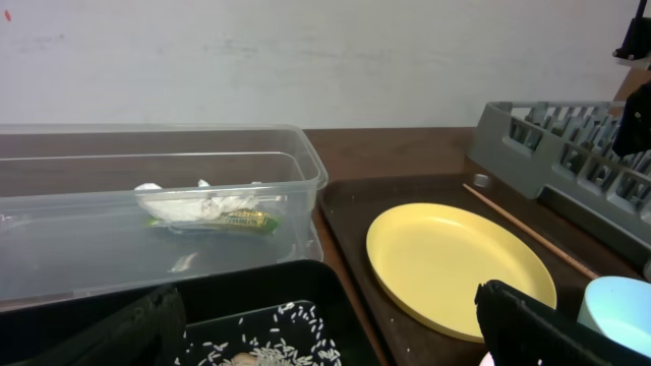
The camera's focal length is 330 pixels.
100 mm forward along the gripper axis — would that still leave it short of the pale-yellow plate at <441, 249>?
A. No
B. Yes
B
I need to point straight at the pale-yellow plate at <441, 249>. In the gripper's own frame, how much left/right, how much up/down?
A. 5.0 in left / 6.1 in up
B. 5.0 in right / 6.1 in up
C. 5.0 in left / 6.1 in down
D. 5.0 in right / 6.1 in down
D
